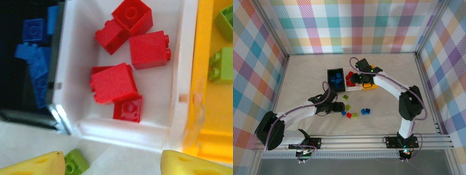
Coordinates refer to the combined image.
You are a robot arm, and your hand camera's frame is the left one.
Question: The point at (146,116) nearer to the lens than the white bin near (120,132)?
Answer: No.

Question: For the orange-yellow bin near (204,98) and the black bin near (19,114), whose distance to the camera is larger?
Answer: black bin

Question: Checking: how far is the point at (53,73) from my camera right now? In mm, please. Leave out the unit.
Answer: 169

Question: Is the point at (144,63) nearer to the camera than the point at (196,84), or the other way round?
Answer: point at (196,84)

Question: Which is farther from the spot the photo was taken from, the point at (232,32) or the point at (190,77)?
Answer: point at (232,32)

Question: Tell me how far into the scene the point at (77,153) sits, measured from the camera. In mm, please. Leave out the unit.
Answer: 225

